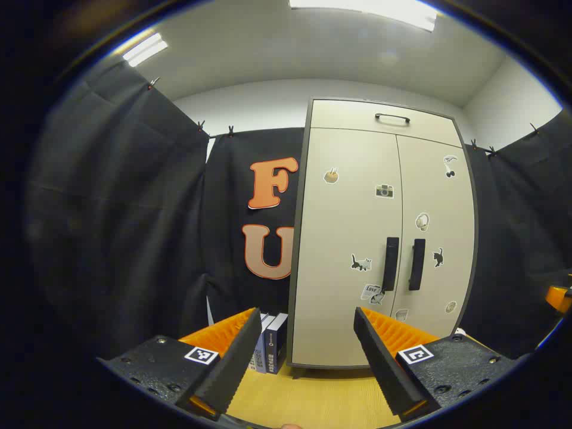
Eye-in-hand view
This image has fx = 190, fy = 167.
1. Guess how far the cabinet at pixel column 382, row 232 is from the lens. Report lengths in cm.
about 41.9cm
2. Can you tell how far the point at column 182, row 306 is from the camera? Report lengths in cm.
about 88.8cm
3. At what distance from the camera does the point at column 295, row 138 appear? Report lengths in cm.
about 119.6cm
4. What is the depth separation between the point at column 462, row 159 and the point at column 253, row 126, the farther of the two? Report lengths in cm.
about 110.2cm
5. Depth check: which is nearer the camera, the point at column 279, row 245 or the point at column 438, row 328?
the point at column 438, row 328
